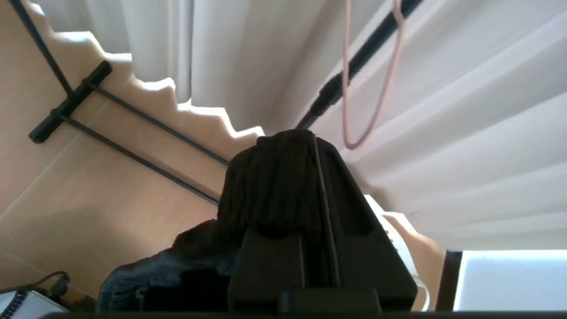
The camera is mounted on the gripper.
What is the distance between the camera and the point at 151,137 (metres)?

1.169 m.

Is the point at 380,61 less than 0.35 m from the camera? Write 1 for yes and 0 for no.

0

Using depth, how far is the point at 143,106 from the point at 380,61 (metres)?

0.946 m.

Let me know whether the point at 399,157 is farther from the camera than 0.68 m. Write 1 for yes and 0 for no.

1

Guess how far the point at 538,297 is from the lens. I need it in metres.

0.981 m.

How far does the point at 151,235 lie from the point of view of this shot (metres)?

1.059 m.

